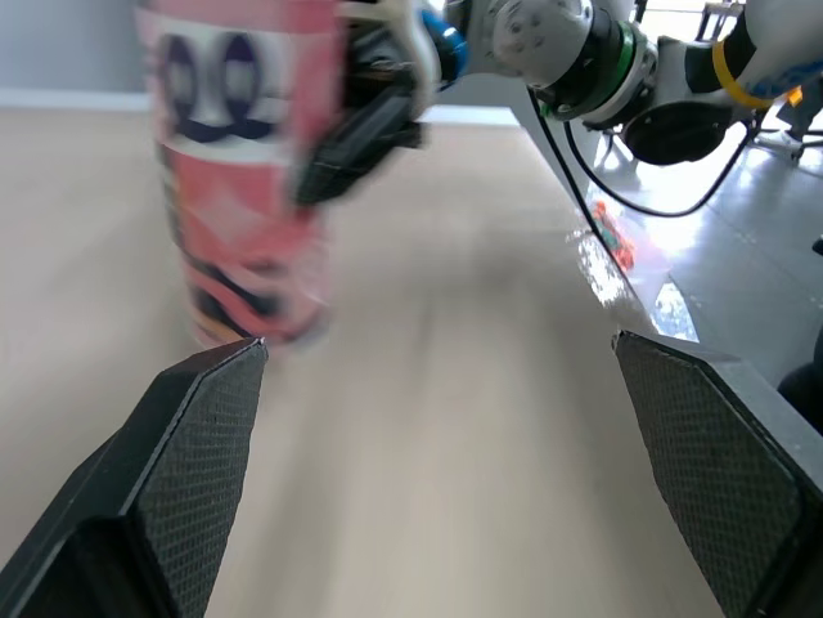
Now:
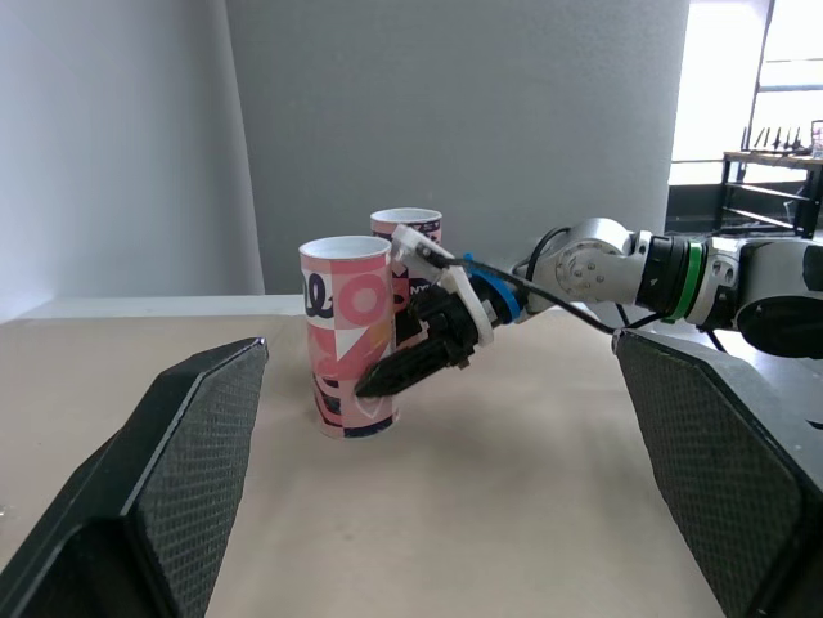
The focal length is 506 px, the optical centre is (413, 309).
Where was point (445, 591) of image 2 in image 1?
[343, 326]
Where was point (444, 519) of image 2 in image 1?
[350, 279]
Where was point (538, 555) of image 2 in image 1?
[429, 305]
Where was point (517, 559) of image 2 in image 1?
[410, 307]
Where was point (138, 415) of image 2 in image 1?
on the gripper
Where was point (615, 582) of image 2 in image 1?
[490, 323]
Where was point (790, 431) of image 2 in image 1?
on the gripper
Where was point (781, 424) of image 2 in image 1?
on the gripper
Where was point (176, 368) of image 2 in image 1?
on the gripper
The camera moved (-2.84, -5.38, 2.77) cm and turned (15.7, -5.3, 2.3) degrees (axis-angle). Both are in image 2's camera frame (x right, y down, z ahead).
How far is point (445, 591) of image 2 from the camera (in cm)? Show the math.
Same point in image 1: (343, 326)
Lens distortion: small
Without the rotation = (343, 326) rotated by (-15.7, 5.3, -2.3) degrees = (392, 471)
Disparity in y = 471 - 591 = -120 px
Pixels from centre = 471 - 309 = 162 px
Depth = (focal length * move down - pixels from centre * move ahead) / disparity = (506 * (-5.38) - 162 * 2.77) / (-120) = (-2722.28 - 448.74) / (-120) = -3171.02 / (-120) = 26.4 cm
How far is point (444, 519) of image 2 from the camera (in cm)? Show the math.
Same point in image 1: (350, 279)
Lens distortion: small
Without the rotation = (350, 279) rotated by (-15.7, 5.3, -2.3) degrees = (398, 421)
Disparity in y = 421 - 519 = -98 px
Pixels from centre = 421 - 309 = 112 px
Depth = (focal length * move down - pixels from centre * move ahead) / disparity = (506 * (-5.38) - 112 * 2.77) / (-98) = (-2722.28 - 310.24) / (-98) = -3032.52 / (-98) = 30.9 cm
